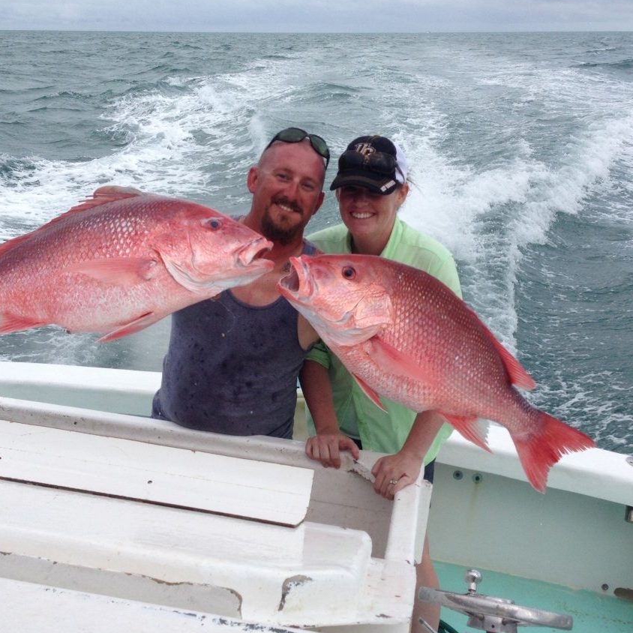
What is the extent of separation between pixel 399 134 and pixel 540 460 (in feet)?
38.0

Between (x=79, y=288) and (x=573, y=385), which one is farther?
(x=573, y=385)

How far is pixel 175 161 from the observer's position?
1281 centimetres

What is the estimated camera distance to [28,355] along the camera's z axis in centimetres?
607

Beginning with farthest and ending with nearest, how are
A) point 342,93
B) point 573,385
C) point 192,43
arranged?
1. point 192,43
2. point 342,93
3. point 573,385

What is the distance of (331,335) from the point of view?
1.91 metres

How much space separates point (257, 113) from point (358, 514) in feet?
43.4

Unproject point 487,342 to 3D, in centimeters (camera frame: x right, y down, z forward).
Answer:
(47, 7, 207)

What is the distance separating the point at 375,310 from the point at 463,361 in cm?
29

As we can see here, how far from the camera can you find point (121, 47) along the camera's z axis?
3959cm

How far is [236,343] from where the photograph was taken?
96.6 inches

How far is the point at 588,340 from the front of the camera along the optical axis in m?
6.97

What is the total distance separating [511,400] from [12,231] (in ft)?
26.0

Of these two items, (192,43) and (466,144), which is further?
(192,43)

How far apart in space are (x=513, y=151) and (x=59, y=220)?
10.8 metres

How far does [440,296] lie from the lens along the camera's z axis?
2027 millimetres

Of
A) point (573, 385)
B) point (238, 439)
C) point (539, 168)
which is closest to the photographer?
point (238, 439)

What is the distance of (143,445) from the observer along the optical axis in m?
2.06

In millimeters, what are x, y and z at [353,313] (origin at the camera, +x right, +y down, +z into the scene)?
(95, -9, 1911)

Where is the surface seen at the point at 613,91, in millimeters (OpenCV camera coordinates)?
(7254, -5493, 18310)

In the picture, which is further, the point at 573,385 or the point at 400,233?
the point at 573,385

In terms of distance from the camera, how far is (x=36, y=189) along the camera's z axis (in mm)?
10882

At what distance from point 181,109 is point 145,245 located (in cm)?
1626
